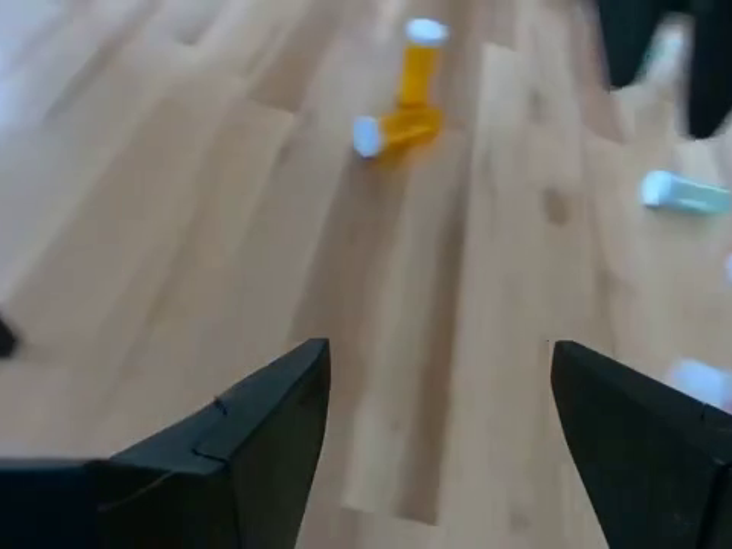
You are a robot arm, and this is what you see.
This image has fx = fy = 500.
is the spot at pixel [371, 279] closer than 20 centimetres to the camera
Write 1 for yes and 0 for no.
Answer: 0
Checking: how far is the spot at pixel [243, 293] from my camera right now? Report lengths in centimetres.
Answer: 27.3 centimetres
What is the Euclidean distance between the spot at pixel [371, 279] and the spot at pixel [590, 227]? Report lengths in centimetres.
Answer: 17.2 centimetres
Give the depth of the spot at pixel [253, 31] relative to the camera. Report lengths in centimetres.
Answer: 41.7 centimetres
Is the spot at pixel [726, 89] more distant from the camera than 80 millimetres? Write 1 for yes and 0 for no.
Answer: 1
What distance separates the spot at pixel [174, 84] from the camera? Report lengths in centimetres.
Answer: 36.3 centimetres
